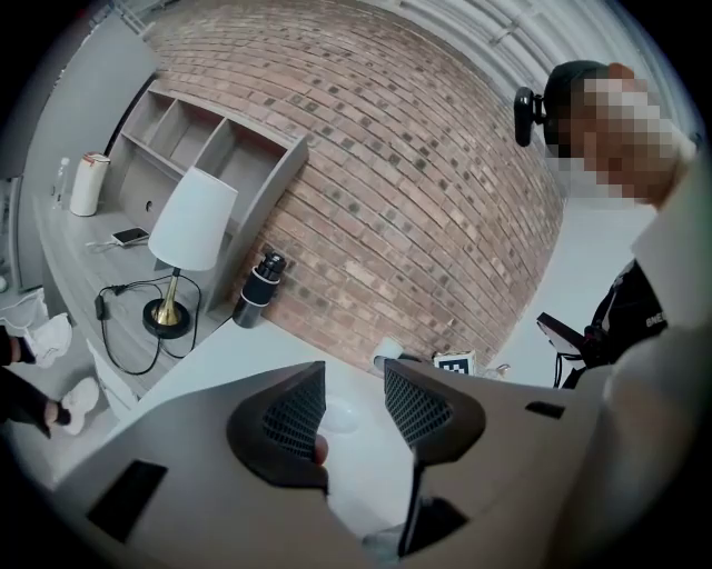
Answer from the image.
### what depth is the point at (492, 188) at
58.0 centimetres

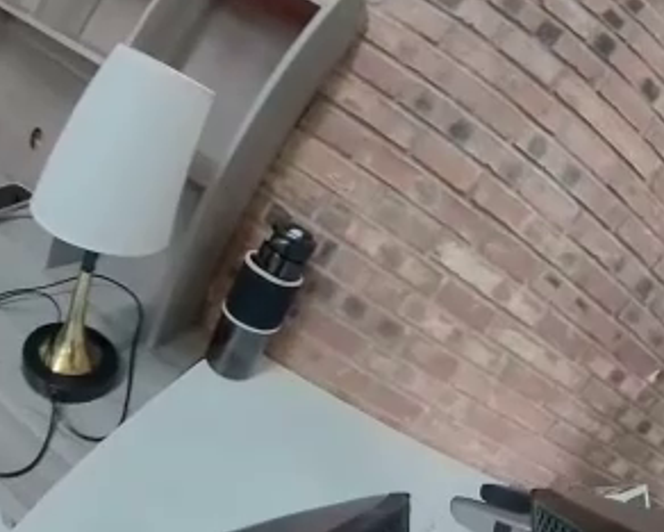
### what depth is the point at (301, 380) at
64.7 centimetres

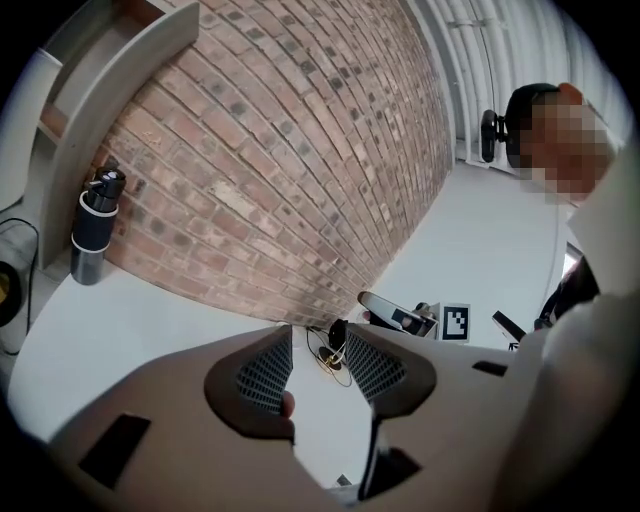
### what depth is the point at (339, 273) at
75.5 centimetres

